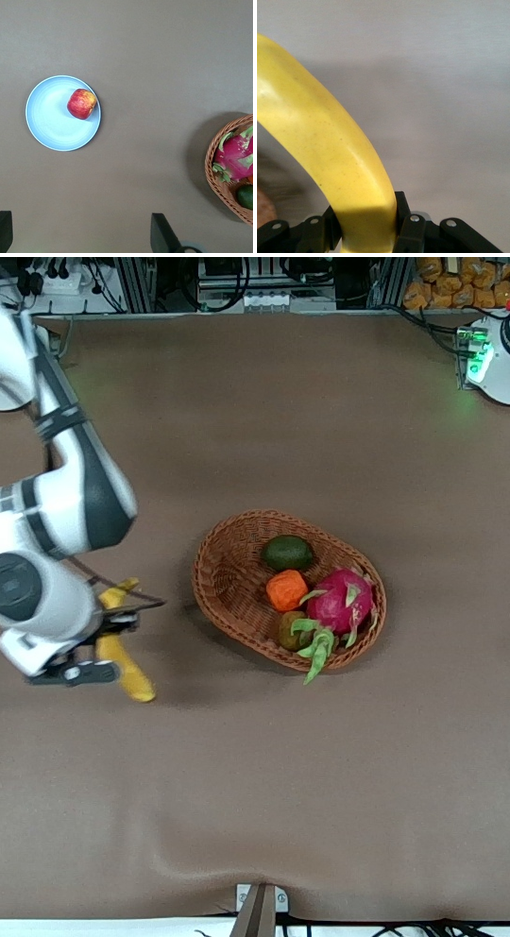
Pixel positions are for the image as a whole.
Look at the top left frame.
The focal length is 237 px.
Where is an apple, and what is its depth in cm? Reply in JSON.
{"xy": [81, 104], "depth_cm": 56.3}
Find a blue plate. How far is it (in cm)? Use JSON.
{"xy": [53, 119], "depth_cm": 64.3}
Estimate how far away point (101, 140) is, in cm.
65.3
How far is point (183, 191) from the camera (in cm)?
66.8
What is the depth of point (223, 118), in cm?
62.8
